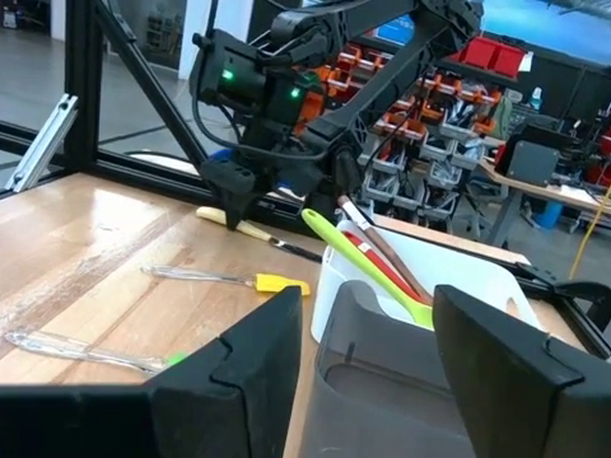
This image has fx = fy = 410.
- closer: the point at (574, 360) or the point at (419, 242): point at (574, 360)
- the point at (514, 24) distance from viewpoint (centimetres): 395.7
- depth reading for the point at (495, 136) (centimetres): 212.7
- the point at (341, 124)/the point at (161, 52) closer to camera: point at (341, 124)
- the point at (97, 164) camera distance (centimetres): 61.8
